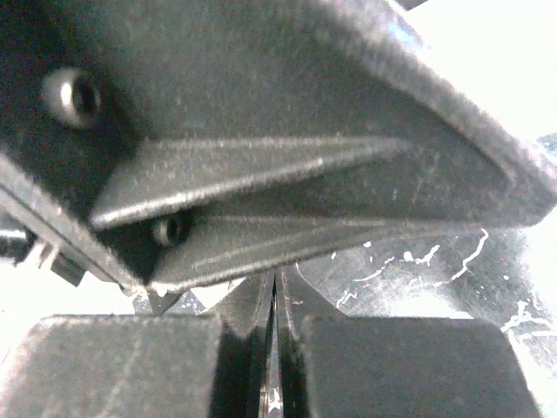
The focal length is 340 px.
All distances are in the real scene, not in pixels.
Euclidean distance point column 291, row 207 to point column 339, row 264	237mm.
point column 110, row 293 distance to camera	518mm.
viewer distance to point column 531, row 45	233mm.
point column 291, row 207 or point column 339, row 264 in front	Point column 291, row 207.
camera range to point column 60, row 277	59mm.
